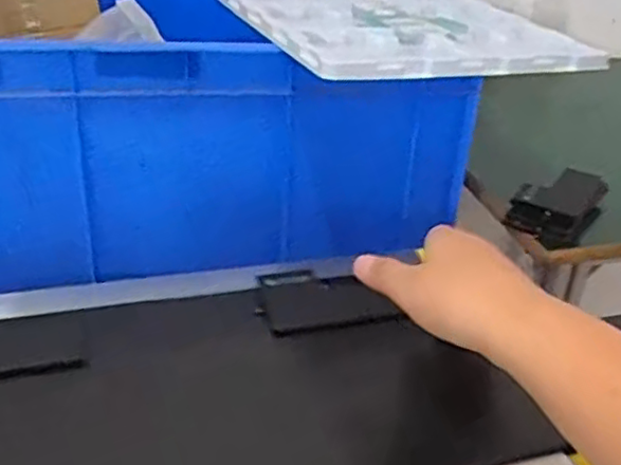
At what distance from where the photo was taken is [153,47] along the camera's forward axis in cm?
57.7

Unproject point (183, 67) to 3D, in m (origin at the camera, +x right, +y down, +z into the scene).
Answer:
(-0.105, -0.138, 0.588)

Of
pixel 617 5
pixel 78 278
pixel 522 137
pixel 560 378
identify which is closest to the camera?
pixel 560 378

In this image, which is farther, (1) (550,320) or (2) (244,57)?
(2) (244,57)

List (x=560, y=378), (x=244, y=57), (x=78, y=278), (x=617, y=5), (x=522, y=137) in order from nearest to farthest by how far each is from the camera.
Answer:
1. (x=560, y=378)
2. (x=244, y=57)
3. (x=78, y=278)
4. (x=617, y=5)
5. (x=522, y=137)

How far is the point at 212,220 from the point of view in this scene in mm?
671

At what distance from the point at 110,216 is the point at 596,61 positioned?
459mm

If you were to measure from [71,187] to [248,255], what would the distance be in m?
0.171

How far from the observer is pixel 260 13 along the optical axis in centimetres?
65.5

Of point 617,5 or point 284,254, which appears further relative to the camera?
point 617,5

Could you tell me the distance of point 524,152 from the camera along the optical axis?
1581 mm

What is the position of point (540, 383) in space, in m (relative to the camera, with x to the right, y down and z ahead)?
(0.106, 0.070, 0.313)

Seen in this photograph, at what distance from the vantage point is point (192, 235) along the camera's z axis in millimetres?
672

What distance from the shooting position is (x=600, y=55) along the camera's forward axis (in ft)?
1.980

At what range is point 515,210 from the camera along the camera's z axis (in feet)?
2.224

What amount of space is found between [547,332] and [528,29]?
0.458 m

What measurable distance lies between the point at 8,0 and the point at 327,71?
19.89 inches

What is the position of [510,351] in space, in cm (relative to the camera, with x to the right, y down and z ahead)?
(9.5, 5.7, 32.5)

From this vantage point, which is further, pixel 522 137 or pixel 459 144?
pixel 522 137

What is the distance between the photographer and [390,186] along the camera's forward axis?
0.698 m

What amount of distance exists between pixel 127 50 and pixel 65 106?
2.78 inches

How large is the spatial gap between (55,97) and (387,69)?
0.885 feet

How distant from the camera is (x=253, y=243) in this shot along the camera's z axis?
684 mm
